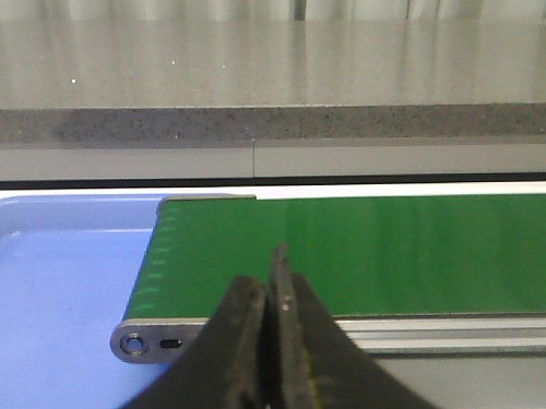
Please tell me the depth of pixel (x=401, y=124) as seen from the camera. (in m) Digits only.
0.590

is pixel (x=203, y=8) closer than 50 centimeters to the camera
no

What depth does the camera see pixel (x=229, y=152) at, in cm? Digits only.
60.4

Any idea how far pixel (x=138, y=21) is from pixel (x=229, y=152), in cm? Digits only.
64.9

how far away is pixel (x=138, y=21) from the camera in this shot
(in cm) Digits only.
111.4

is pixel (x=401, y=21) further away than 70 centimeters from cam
yes

